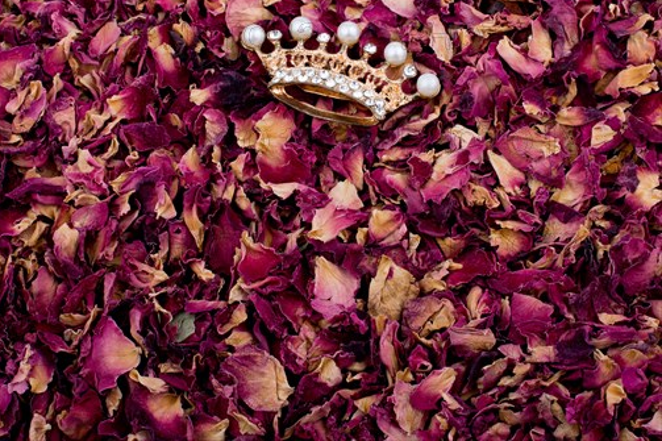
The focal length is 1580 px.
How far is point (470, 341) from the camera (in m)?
0.36
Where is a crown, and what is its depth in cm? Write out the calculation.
Location: (337, 73)
Edge pixels: (242, 44), (437, 94)
Apparent size = √((437 − 242)² + (94 − 44)²) = 201 px
Physical size ≈ 4.9 cm
Depth = focal length × physical size / apparent size = 1580 × 4.9 / 201 = 38.5 cm
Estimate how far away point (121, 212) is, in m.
0.37
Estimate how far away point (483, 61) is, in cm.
38.6
